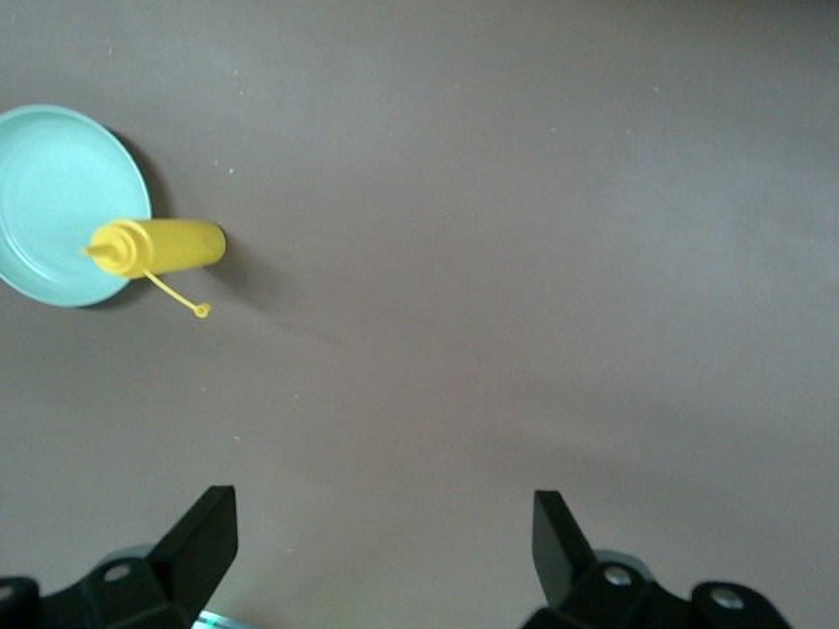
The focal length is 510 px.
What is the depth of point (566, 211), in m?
0.51
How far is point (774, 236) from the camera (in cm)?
49.9
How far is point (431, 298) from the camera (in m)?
0.53
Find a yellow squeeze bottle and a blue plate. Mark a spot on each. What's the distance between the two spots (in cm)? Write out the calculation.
Yellow squeeze bottle: at (133, 249), depth: about 39.2 cm
Blue plate: at (71, 180), depth: about 52.9 cm
Offset in the image plane: about 17.1 cm
Depth offset = 52.9 - 39.2 = 13.7 cm
Total distance = sqrt(offset in the image plane^2 + depth offset^2) = sqrt(17.1^2 + 13.7^2) = 21.9 cm
